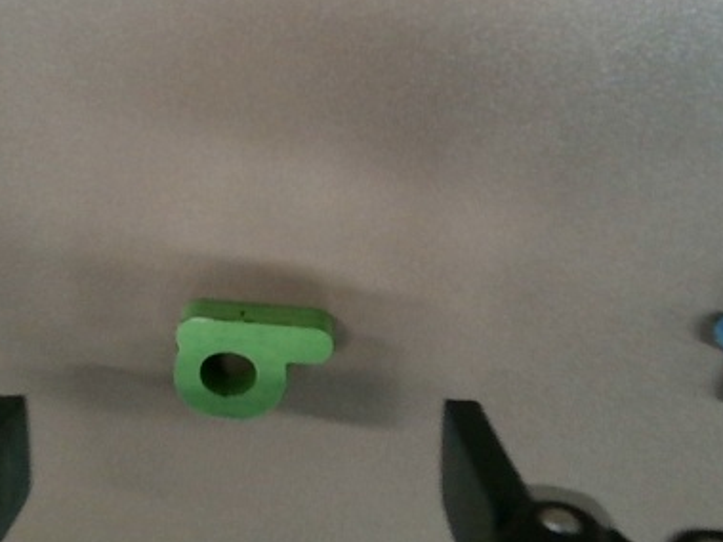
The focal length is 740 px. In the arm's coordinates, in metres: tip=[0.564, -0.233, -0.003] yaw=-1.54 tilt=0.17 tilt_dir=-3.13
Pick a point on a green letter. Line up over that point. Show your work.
Green letter: at (247, 359)
Going straight down, the gripper lands at: (235, 435)
Offset right in the picture: about 0.004 m
Offset up in the picture: about 0.020 m
Picture right, in the arm's axes = (cos(yaw), sin(yaw)) = (cos(-1.54), sin(-1.54)) = (0.031, -1.000)
Picture up, in the arm's axes = (-sin(yaw), cos(yaw)) = (1.000, 0.031)
Move = offset right * picture right + offset up * picture up = 0.004 * (0.031, -1.000) + 0.020 * (1.000, 0.031) = (0.020, -0.003) m
Goal = tip + move = (0.564, -0.233) + (0.020, -0.003) = (0.584, -0.236) m
Distance to move = sqrt(0.020^2 + (-0.003)^2) = 0.02022 m
Lined up before the move (within 0.02 m)? 0.02022 >= 0.02, so no
